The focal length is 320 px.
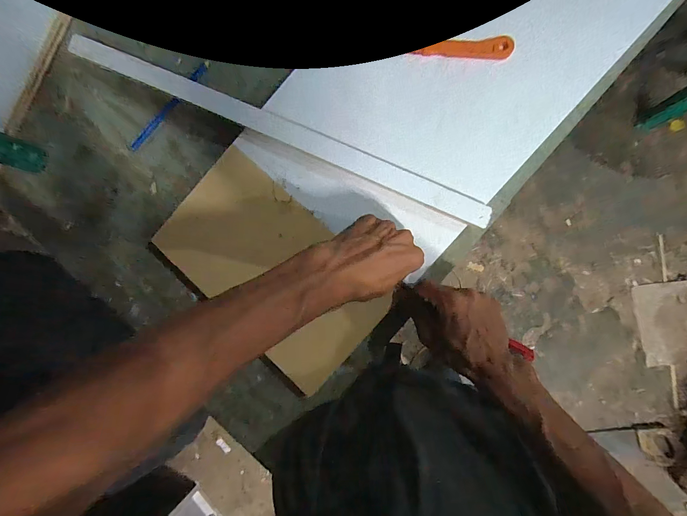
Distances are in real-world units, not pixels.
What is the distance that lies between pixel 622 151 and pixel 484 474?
135.9 cm

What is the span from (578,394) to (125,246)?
1.349m

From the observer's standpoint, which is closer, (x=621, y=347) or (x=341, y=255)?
(x=341, y=255)

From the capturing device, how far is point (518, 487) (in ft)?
0.970

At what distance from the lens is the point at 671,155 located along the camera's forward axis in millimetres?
1115

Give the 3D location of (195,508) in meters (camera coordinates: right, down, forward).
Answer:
(-0.538, 0.905, 1.147)

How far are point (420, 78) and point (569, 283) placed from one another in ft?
3.340

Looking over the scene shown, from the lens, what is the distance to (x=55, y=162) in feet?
1.494

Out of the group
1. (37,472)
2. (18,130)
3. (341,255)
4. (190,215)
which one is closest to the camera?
(37,472)

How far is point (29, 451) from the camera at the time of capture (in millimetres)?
147

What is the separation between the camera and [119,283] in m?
0.446

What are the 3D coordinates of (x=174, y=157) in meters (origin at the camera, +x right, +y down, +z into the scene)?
(-0.238, -0.141, 0.446)

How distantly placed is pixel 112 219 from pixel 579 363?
1.352 metres

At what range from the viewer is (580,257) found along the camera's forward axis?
1105mm

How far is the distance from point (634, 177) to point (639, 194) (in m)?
0.063

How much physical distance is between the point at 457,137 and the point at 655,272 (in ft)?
3.751

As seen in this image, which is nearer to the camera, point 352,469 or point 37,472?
point 37,472

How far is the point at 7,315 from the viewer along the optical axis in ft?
1.004

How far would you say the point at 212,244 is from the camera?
416mm

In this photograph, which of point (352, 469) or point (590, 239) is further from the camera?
point (590, 239)

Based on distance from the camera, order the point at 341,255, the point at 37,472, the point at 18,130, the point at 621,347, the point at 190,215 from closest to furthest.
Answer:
the point at 37,472 → the point at 341,255 → the point at 190,215 → the point at 18,130 → the point at 621,347

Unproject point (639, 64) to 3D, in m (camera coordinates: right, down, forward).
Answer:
(0.958, -0.627, 1.026)

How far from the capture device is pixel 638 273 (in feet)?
3.524
